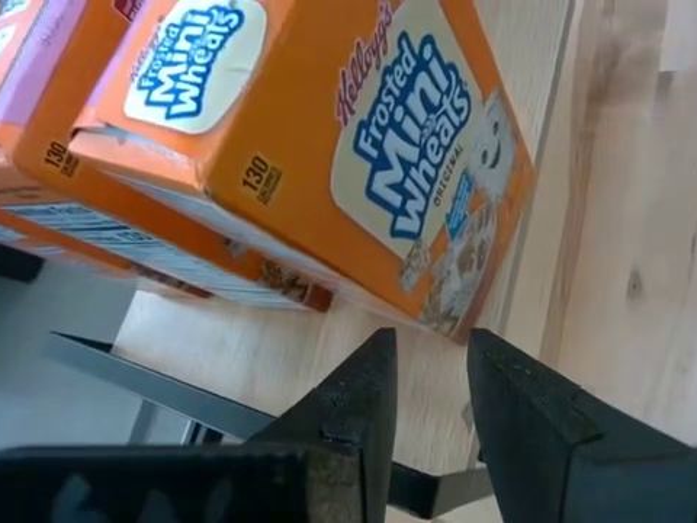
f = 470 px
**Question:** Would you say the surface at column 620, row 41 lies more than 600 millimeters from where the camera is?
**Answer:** No.

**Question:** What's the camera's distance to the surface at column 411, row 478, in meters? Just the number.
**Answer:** 0.125

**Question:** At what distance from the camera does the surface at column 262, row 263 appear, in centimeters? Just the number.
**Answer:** 16.1

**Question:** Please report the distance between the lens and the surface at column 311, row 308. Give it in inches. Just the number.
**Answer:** 7.6

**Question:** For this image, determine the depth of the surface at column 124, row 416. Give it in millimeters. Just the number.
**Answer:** 1685

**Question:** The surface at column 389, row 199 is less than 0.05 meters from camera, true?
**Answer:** No.

